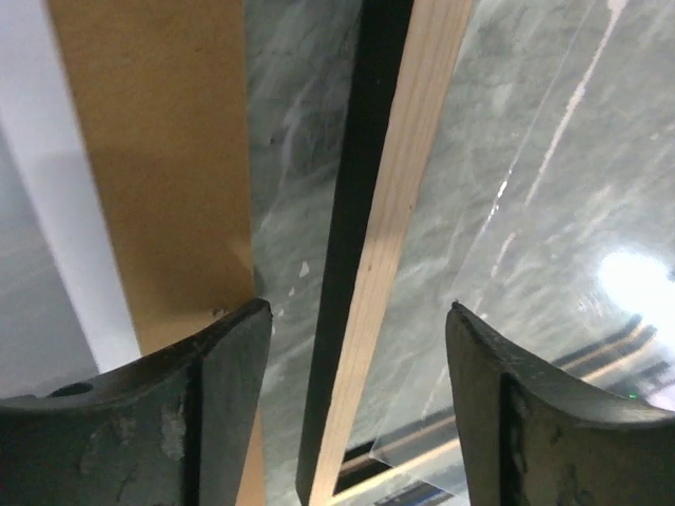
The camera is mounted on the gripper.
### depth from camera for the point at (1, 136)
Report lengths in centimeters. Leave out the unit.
9.1

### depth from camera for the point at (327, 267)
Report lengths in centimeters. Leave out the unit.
16.1

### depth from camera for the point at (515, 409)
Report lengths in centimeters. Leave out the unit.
7.5

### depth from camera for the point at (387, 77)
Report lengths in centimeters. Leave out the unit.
11.2

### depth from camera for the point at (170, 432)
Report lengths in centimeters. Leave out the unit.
8.1

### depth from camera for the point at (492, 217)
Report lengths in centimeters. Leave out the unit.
18.6

